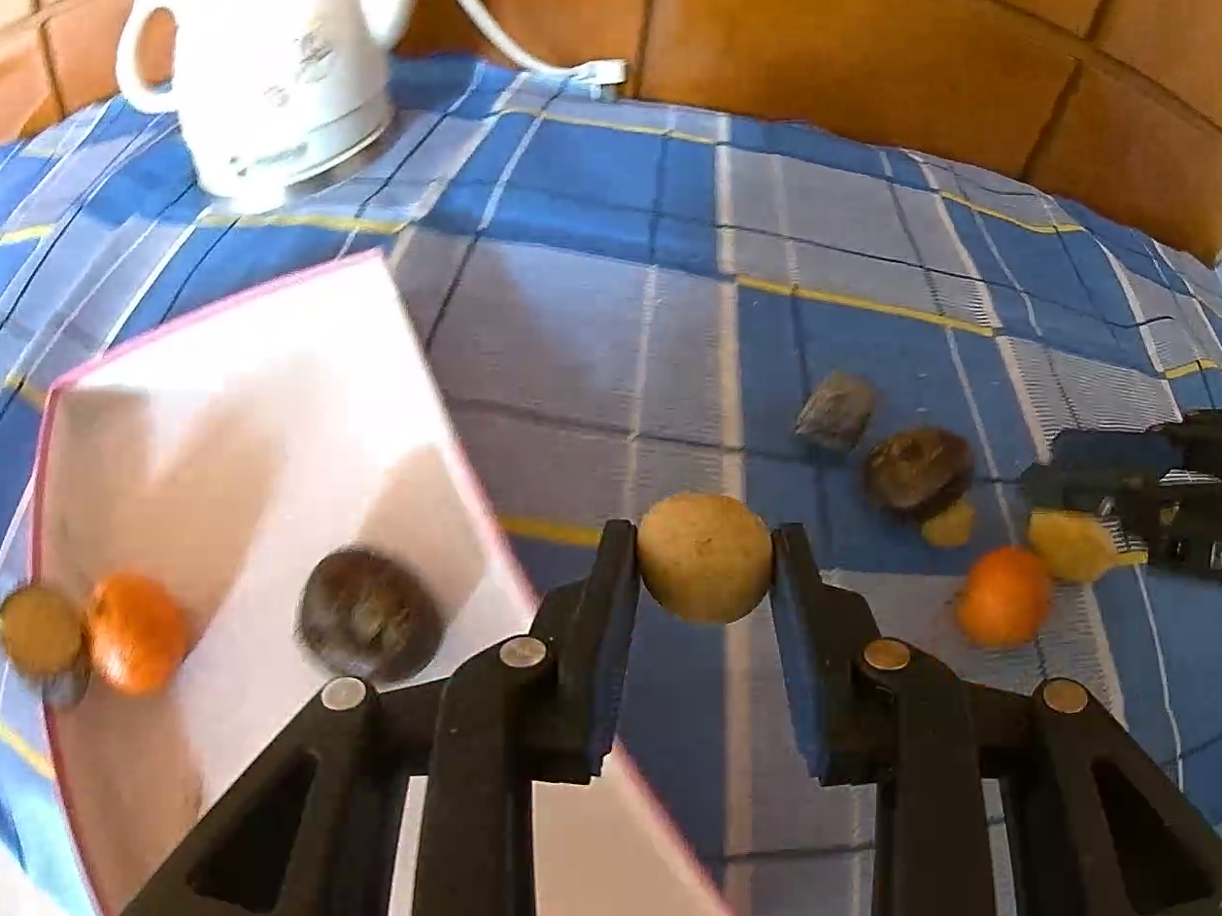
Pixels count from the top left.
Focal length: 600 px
The distance from the camera to the checked cloth is 37.6 centimeters.
The span of the round tan fruit from edge to edge is 2.4 centimeters.
The Euclidean distance from the pink-rimmed tray at (250, 376) to the round tan fruit at (703, 558) measures 22.8 centimeters.
